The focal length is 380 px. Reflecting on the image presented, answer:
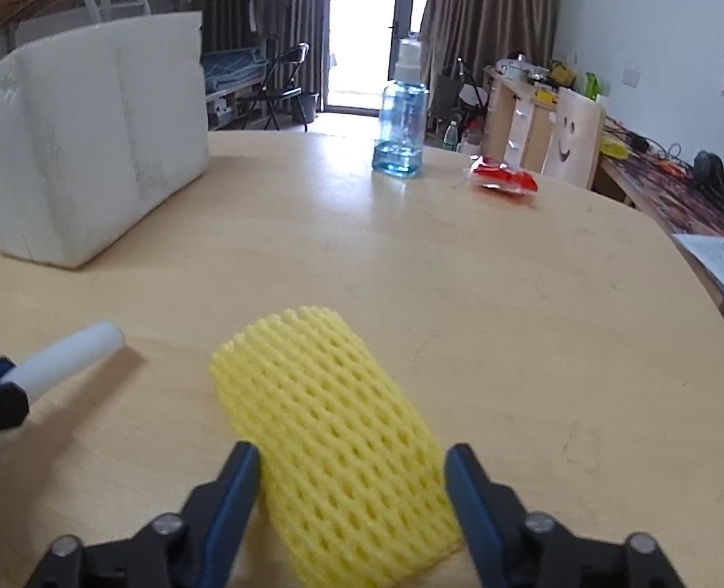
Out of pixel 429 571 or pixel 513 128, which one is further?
pixel 513 128

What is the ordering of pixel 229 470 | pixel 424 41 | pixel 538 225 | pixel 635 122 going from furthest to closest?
pixel 424 41 → pixel 635 122 → pixel 538 225 → pixel 229 470

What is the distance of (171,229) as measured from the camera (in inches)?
9.74

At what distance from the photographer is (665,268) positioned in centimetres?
28.3

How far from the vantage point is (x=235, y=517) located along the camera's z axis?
78 mm

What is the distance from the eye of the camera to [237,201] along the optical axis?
0.924 ft

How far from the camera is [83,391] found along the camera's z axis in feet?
0.455

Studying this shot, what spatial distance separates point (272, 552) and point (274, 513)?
0.017 m

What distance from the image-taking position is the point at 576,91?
198.6 centimetres

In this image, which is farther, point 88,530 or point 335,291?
point 335,291

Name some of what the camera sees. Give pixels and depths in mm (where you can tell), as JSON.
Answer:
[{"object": "red packet", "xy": [502, 177], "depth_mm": 315}, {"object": "flat yellow foam net sleeve", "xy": [333, 401]}, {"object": "stick", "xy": [69, 355], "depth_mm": 122}, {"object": "blue spray bottle", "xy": [401, 119], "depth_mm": 307}]

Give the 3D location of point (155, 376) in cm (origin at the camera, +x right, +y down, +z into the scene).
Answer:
(-9.4, 3.4, 15.0)

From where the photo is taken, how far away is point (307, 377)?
0.420 feet

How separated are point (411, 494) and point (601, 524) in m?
0.089

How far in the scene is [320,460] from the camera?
106 millimetres

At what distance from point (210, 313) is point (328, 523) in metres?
0.127

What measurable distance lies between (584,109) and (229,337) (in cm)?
83.8

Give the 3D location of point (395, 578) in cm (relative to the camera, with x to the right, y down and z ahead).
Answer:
(1.0, 8.0, 8.5)
